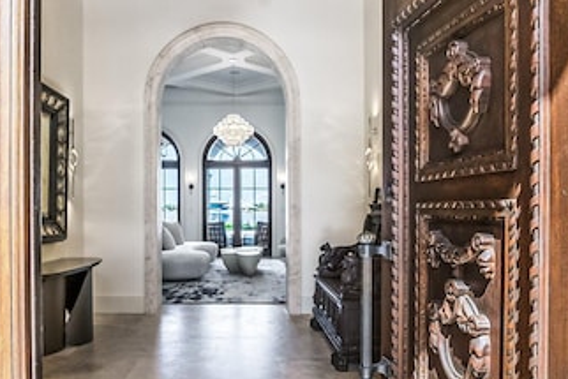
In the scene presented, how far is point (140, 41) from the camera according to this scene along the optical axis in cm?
635

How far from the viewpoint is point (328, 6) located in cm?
660

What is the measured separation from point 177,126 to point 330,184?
317 inches

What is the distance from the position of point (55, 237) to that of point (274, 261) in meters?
8.38

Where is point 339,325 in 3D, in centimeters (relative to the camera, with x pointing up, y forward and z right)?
(-114, 431, 45)

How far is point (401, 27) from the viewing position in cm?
140

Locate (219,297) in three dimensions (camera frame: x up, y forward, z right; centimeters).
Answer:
(-158, 737, -96)

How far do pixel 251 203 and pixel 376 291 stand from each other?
1002 centimetres

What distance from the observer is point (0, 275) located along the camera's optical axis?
0.76 meters

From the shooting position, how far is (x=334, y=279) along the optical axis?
5.16 m

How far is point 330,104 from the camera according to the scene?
6.57m

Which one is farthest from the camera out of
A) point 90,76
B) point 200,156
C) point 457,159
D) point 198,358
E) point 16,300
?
point 200,156

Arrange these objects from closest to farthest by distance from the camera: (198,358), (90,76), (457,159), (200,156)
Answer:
(457,159)
(198,358)
(90,76)
(200,156)

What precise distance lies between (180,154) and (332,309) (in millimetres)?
9717

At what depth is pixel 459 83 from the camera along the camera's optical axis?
1097 millimetres

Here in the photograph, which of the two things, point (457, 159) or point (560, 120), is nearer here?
point (560, 120)

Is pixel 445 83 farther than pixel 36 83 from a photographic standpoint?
Yes

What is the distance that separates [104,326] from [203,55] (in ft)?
20.4

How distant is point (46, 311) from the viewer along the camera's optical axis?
406 cm

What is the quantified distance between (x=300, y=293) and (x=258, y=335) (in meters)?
1.30

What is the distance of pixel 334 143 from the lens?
6.55m

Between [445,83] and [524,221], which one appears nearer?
[524,221]

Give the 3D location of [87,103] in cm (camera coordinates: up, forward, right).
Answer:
(106, 622, -245)
